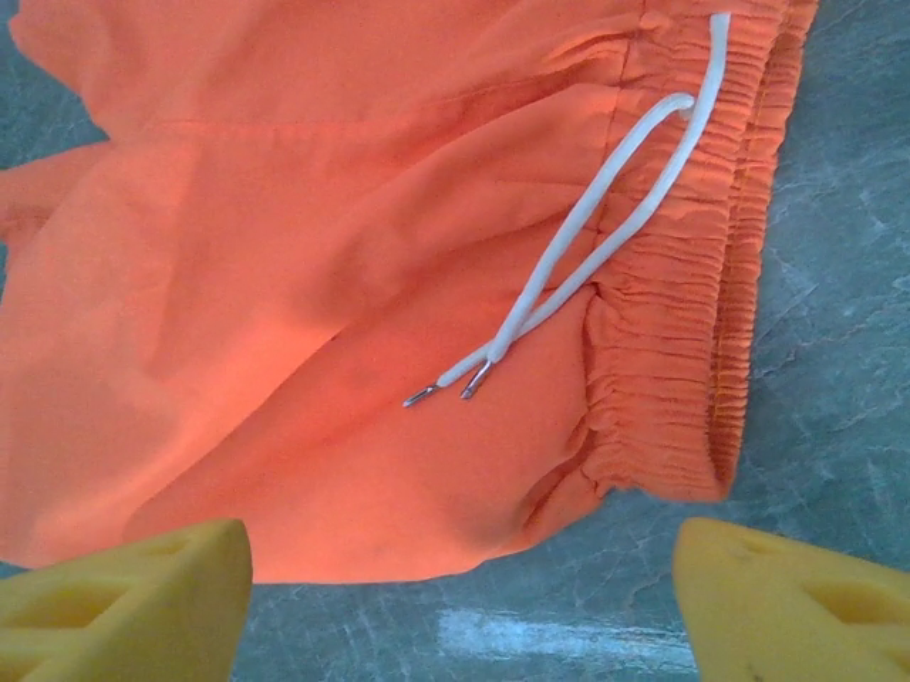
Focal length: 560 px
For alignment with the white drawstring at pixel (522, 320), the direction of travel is right.
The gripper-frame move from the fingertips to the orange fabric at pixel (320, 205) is 6.0 cm left, 1.9 cm up and 16.9 cm forward.
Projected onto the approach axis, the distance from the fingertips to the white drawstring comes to 10.0 cm.
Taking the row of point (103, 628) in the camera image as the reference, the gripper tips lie above it.
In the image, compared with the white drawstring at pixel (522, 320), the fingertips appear lower.
